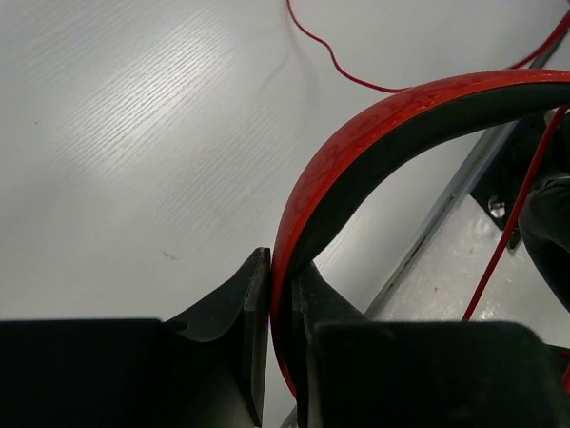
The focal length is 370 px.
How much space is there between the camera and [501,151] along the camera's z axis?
0.471 m

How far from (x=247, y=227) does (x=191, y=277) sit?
69mm

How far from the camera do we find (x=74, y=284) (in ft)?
1.003

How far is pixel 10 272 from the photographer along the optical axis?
0.957 feet

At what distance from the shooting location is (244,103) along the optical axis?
367mm

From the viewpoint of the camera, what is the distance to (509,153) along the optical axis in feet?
1.545

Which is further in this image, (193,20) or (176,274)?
(193,20)

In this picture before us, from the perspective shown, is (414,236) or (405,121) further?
(414,236)

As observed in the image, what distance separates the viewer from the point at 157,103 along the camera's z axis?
1.112ft

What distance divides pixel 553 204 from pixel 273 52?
12.36 inches

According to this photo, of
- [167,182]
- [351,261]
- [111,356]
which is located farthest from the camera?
[351,261]

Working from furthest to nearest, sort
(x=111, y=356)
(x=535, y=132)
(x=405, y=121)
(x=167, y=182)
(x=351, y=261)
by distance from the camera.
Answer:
(x=535, y=132) → (x=351, y=261) → (x=167, y=182) → (x=405, y=121) → (x=111, y=356)

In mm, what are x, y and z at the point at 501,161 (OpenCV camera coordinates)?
(281, -68, 470)

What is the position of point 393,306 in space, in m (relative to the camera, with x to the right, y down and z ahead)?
(0.119, 0.101, 0.404)

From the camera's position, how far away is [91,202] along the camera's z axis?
1.033 feet

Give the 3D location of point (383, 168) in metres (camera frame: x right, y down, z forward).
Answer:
(0.028, -0.013, 0.106)

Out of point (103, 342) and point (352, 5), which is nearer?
point (103, 342)

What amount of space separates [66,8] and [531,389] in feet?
1.320

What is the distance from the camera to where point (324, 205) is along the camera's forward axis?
0.359 ft

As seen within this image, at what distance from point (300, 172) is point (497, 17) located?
37.6 cm

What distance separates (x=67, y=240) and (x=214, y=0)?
0.262 metres

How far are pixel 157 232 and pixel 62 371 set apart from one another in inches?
12.30

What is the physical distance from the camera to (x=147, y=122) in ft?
1.099
